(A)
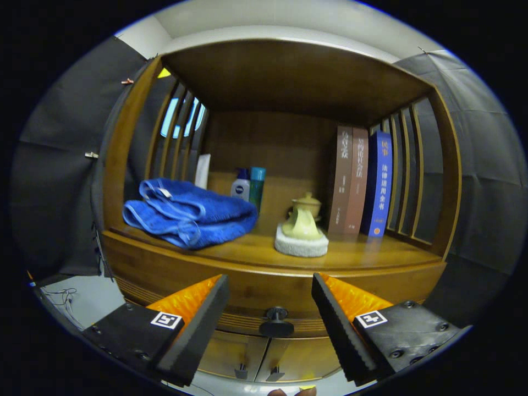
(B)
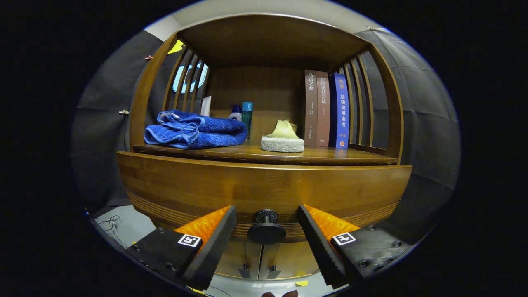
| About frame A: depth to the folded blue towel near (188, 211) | 0.22 meters. |
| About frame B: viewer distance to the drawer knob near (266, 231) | 0.11 meters. |
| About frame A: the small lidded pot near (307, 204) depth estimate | 0.41 meters. |
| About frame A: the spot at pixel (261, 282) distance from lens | 0.17 meters. |
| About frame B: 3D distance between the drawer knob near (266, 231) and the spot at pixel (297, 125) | 0.45 meters. |
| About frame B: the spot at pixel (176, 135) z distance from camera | 0.17 meters. |
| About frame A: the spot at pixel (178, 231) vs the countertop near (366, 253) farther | The countertop near (366, 253). |
